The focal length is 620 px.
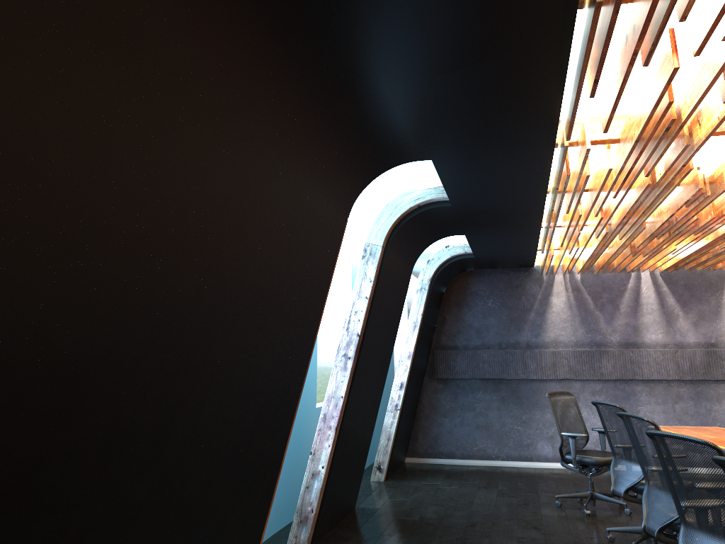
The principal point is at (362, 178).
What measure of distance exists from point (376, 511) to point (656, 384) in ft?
16.7

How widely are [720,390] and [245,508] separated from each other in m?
8.20

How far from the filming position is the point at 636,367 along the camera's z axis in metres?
9.56

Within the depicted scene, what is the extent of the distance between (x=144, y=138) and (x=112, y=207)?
0.27 meters

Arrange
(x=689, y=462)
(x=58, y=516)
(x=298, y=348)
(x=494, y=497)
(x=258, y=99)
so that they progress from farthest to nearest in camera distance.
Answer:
(x=494, y=497), (x=298, y=348), (x=689, y=462), (x=258, y=99), (x=58, y=516)

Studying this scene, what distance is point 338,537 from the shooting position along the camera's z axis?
19.0 ft

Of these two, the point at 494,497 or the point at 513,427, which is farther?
the point at 513,427

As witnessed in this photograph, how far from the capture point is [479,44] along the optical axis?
2936 mm

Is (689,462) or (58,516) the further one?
(689,462)

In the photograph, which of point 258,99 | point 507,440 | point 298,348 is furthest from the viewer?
point 507,440

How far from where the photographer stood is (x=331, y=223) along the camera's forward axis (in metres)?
4.33

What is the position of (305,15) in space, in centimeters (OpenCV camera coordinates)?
(-24, -69, 264)

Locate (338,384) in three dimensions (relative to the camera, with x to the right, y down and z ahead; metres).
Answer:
(-0.22, 1.89, 5.69)

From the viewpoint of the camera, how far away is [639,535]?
586cm

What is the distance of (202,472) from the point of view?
315 cm

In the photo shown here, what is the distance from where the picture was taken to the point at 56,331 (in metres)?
1.99

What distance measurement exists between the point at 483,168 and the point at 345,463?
3330 mm

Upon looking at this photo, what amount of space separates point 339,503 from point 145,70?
17.7ft

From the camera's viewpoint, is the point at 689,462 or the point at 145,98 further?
the point at 689,462

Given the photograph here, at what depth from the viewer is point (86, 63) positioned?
74.5 inches

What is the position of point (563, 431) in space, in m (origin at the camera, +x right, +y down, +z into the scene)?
(2.30, 2.90, 7.11)

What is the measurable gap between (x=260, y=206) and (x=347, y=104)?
2.51ft

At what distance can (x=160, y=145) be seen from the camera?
2.32m
